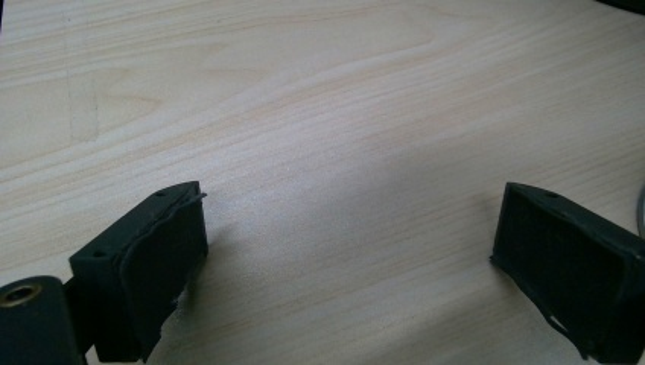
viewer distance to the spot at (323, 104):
0.130m.
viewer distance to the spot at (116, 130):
0.124m.
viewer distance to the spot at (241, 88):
0.133m.
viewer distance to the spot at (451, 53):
0.143m.
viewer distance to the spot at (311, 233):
0.107m.
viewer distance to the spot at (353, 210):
0.110m.
